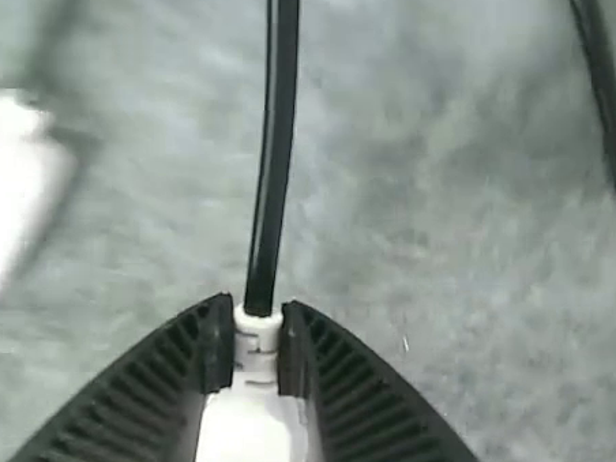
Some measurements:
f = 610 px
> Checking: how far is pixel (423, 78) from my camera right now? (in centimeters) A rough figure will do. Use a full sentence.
The camera is separated from pixel (423, 78) by 15 cm.
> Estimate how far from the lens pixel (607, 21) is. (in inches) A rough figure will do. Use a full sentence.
Relative to the camera, pixel (607, 21) sits at a depth of 6 in.
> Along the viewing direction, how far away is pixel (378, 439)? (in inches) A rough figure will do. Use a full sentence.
From the viewpoint of this photo, pixel (378, 439) is 4 in away.
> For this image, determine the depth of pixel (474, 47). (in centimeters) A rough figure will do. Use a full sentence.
Along the camera's viewing axis, pixel (474, 47) is 15 cm out.
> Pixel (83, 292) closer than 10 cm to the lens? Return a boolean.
false
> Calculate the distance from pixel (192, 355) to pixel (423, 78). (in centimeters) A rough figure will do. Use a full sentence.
The distance from pixel (192, 355) to pixel (423, 78) is 9 cm.
